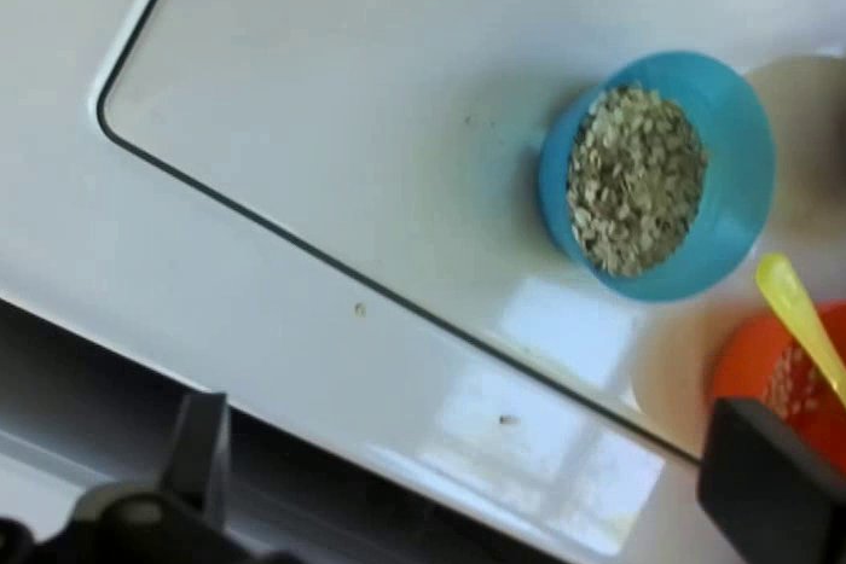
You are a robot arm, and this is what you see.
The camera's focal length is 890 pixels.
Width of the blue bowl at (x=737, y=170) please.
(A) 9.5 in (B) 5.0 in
(B) 5.0 in
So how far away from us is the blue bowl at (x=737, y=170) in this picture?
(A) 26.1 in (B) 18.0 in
(B) 18.0 in
